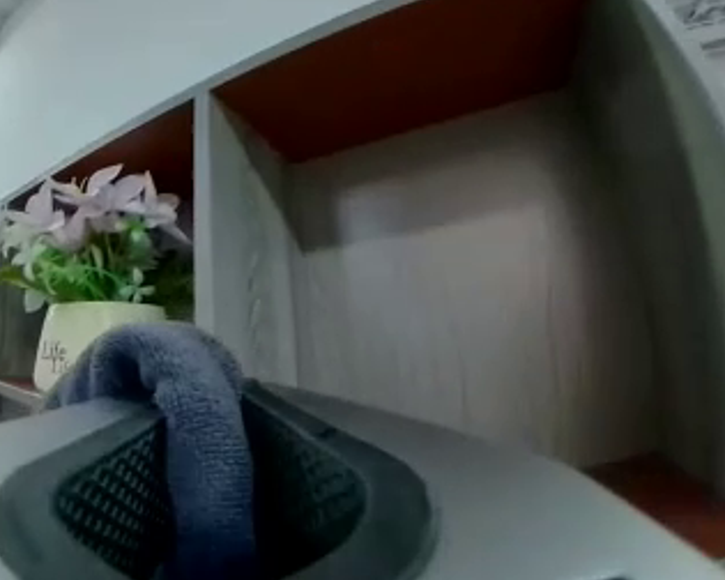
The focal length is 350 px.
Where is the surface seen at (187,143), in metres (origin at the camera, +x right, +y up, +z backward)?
(-0.131, 0.113, -0.230)

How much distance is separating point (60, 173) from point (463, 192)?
1.158ft

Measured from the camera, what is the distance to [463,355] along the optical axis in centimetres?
26.4

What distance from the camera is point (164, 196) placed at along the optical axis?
0.239 meters

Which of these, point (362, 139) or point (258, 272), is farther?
point (362, 139)

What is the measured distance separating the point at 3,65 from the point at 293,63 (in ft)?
5.126

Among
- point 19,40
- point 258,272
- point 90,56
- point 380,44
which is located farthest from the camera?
point 19,40

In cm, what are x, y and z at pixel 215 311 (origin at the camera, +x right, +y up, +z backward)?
(-7.2, -1.3, -16.6)

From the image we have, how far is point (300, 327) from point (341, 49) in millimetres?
199

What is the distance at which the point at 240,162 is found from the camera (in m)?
0.211

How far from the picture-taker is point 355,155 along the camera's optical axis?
295mm

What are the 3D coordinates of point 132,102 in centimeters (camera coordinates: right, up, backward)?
(-33.1, 28.1, -39.1)

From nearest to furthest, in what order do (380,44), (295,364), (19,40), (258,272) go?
(380,44) < (258,272) < (295,364) < (19,40)

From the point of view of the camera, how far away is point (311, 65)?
183 millimetres

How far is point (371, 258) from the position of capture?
28.6cm

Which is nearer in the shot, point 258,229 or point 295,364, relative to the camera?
point 258,229

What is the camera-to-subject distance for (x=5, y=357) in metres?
0.245

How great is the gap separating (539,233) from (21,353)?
0.500 metres

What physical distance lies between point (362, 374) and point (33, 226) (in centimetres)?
27.5

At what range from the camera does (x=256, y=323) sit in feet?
0.682

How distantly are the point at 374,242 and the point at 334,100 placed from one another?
0.378 ft

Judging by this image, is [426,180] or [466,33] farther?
[426,180]

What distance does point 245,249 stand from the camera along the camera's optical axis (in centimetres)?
20.3
